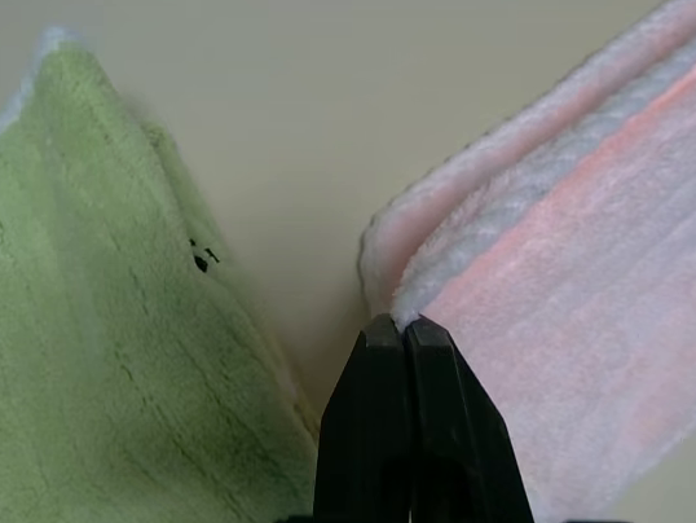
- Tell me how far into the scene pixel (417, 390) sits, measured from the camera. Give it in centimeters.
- 8.6 centimeters
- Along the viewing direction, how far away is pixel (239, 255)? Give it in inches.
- 7.8 inches
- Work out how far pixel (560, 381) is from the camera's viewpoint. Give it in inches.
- 5.9 inches
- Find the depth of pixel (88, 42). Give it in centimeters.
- 23.4 centimeters
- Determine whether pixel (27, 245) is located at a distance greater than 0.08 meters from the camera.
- yes
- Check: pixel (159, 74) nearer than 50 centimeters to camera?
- yes
